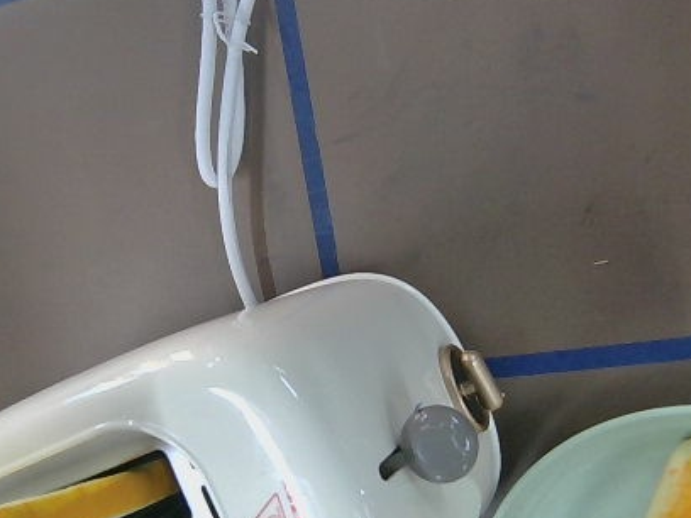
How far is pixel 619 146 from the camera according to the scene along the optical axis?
13.46 inches

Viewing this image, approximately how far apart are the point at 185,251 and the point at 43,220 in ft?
0.31

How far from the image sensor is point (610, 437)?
0.33 m

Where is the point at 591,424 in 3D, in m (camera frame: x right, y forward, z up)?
(0.111, 0.353, -0.075)

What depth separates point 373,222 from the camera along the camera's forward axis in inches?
15.03

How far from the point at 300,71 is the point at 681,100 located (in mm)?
173

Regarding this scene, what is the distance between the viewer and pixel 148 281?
42.8cm

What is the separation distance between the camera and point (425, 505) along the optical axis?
0.25 m

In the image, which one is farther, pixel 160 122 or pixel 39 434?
pixel 160 122

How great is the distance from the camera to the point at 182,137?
414 millimetres

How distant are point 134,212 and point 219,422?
0.22 m

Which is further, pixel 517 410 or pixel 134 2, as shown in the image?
pixel 134 2

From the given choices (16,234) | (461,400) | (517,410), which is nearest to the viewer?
(461,400)

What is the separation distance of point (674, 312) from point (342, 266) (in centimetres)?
15.2

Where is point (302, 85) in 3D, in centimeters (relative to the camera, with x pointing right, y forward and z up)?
(-2.1, 38.9, 8.4)

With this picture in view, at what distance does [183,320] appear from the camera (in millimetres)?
422

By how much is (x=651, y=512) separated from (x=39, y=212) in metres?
0.35

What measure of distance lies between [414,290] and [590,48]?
5.03 inches

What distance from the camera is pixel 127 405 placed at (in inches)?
9.57

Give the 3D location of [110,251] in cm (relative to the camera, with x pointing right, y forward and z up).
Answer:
(-12.9, 43.5, 0.4)

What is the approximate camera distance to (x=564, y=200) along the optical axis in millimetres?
351

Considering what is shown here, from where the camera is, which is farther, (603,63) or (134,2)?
(134,2)

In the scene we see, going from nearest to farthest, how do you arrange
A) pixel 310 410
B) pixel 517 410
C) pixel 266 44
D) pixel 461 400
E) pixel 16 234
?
pixel 310 410, pixel 461 400, pixel 517 410, pixel 266 44, pixel 16 234
